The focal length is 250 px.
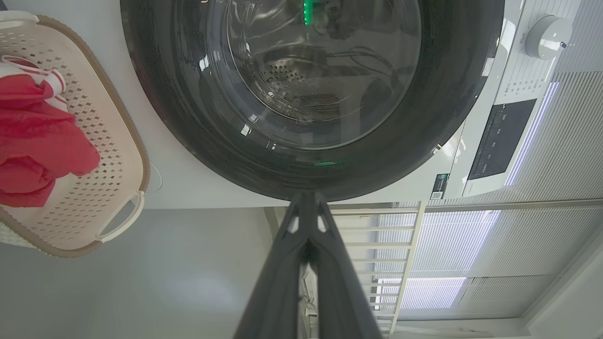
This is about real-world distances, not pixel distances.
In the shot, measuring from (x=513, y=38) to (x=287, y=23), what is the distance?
12.45 inches

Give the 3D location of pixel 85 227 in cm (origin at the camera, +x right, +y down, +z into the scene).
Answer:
(-31.1, 8.4, 36.1)

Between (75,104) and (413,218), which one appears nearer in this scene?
(75,104)

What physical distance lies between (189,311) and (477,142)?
91.2 cm

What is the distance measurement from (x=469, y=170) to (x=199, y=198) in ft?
1.787

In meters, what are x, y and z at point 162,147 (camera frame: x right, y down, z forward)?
(-0.265, -0.042, 0.479)

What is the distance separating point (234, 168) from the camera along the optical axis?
1.411ft

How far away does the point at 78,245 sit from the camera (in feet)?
1.086

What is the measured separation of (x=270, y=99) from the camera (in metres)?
0.431

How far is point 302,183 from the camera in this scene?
442mm

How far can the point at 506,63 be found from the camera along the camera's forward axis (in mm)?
336

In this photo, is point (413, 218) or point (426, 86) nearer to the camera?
point (426, 86)

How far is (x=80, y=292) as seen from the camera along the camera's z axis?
457 mm

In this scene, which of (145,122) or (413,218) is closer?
(145,122)

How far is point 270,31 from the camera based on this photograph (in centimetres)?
37.6

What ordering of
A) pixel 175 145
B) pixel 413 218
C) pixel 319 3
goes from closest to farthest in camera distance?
pixel 319 3 → pixel 175 145 → pixel 413 218

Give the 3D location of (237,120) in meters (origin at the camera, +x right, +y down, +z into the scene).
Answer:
(-0.104, -0.078, 0.407)

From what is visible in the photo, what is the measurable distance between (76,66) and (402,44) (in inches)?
18.87

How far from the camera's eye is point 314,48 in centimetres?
38.3

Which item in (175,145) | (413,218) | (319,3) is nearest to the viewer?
(319,3)

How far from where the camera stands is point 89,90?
0.389m

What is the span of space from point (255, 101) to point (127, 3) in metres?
0.211

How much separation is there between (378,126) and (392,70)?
0.284ft
